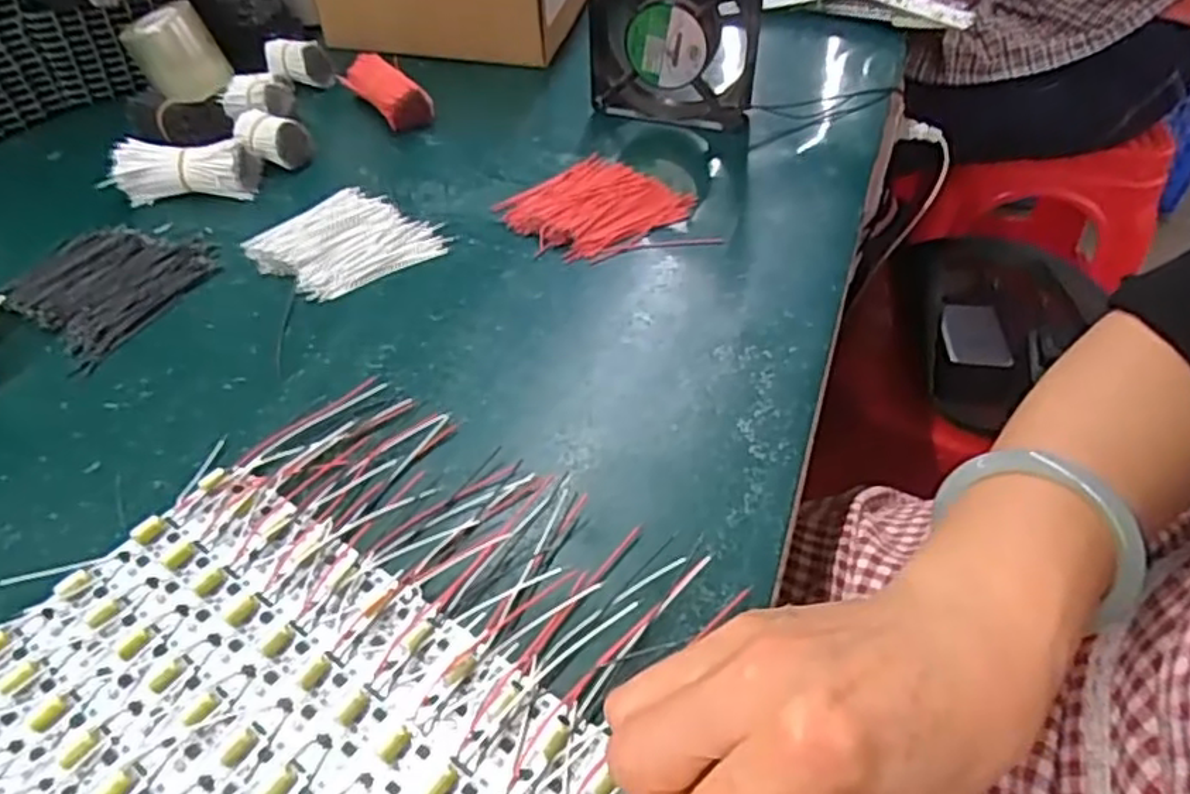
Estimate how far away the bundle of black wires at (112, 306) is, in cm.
49.8
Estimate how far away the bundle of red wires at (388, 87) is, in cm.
64.5
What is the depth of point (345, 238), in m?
0.513
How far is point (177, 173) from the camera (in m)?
0.545
